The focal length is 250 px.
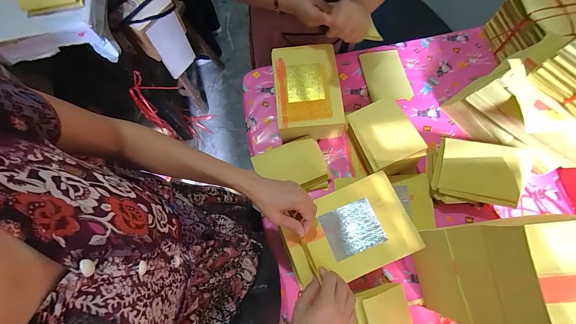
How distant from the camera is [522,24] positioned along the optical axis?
0.627 meters

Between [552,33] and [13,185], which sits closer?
[13,185]

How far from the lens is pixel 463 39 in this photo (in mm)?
739

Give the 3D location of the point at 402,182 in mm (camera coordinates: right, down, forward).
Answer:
(282, 51, 614)

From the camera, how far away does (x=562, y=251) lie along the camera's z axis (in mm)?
279

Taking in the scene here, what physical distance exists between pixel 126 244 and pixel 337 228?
1.195ft

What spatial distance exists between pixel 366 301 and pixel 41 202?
46.2 cm

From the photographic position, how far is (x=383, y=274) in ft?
1.828

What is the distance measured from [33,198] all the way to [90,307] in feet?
0.291

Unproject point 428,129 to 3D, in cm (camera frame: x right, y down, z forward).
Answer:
(37.7, -8.7, 66.6)

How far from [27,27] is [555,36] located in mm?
1325

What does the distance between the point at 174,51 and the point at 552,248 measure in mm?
1418

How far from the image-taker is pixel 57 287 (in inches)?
6.67

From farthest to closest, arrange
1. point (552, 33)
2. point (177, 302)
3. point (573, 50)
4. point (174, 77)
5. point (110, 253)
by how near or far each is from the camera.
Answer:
point (174, 77), point (552, 33), point (573, 50), point (177, 302), point (110, 253)

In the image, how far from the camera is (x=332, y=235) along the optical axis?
0.479 metres

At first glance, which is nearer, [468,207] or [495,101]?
[495,101]

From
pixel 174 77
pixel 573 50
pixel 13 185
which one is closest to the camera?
pixel 13 185

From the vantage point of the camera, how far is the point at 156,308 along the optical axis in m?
0.231

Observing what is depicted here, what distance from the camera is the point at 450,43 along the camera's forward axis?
737mm

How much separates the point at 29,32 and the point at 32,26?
22 millimetres

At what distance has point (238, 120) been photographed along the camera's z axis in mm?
1551

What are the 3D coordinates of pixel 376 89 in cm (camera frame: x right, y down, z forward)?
(25.4, -21.0, 71.5)

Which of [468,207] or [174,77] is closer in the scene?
[468,207]
